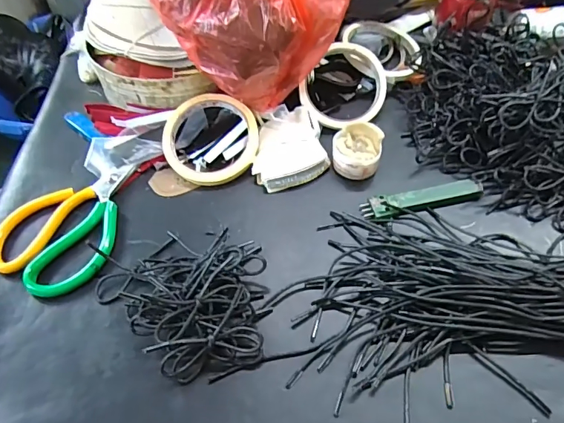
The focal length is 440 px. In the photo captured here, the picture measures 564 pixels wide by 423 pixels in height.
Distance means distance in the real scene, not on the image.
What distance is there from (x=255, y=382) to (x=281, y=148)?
0.716 feet

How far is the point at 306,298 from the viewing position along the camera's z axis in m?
0.347

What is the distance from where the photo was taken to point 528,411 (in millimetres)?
290

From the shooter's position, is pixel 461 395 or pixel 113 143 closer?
pixel 461 395

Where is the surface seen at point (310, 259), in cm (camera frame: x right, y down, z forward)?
(2.4, 4.1, 37.1)

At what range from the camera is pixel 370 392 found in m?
0.303

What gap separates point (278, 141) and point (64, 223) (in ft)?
0.705

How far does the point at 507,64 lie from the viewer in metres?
0.435

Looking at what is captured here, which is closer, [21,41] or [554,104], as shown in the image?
[554,104]

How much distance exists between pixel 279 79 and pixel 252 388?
28.2cm

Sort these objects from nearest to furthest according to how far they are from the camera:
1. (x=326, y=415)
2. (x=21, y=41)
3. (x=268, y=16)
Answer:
(x=326, y=415) → (x=268, y=16) → (x=21, y=41)

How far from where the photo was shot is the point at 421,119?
0.449 m

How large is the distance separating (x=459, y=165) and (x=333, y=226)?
0.461ft

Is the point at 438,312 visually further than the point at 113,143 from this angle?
No

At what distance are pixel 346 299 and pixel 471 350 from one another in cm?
9.7

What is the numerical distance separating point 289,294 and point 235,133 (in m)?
0.171

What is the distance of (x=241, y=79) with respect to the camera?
1.351 feet

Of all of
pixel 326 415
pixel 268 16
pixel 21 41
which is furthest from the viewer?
pixel 21 41

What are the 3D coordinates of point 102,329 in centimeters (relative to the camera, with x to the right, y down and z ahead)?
(-14.0, 9.2, 34.1)

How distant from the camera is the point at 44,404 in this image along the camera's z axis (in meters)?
0.307

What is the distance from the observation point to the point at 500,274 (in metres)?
0.322

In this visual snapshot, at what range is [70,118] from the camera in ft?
1.554

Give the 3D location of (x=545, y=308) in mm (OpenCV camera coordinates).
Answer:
(187, 69, 310)
